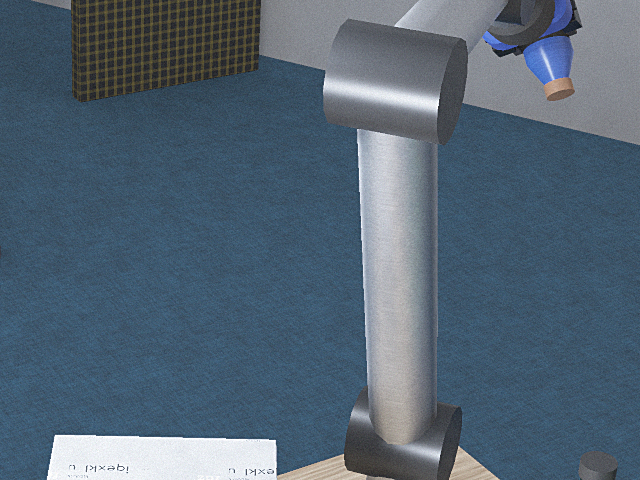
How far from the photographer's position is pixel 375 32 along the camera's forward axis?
120.9cm

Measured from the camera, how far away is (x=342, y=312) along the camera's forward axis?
325.8cm

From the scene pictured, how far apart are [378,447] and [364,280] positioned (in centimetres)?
18.7

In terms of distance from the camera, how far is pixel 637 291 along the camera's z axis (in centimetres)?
340.2

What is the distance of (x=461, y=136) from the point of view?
4.062 m

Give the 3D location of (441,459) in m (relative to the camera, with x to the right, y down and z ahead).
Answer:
(0.106, 0.191, 1.464)

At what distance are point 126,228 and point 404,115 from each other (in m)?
2.378

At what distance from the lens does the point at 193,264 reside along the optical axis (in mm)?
3401

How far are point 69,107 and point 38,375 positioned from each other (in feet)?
4.058

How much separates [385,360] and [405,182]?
0.651 ft

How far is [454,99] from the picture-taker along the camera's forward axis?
1.228m

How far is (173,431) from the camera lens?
9.380 ft

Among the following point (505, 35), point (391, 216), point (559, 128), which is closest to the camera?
point (391, 216)

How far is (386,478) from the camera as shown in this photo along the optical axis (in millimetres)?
1491

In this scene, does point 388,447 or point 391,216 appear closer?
point 391,216

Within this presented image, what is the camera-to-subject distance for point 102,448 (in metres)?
1.275

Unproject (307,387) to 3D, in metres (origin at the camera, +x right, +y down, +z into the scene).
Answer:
(-0.022, 0.264, 3.008)

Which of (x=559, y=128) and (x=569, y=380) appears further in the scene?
(x=559, y=128)

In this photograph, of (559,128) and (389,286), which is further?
(559,128)

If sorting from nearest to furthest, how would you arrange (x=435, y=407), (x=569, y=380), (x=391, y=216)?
1. (x=391, y=216)
2. (x=435, y=407)
3. (x=569, y=380)

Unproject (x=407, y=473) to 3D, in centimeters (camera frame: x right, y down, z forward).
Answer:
(7.7, 20.5, 147.1)

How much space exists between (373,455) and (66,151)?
8.194 feet

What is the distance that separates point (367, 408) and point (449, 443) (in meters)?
0.079
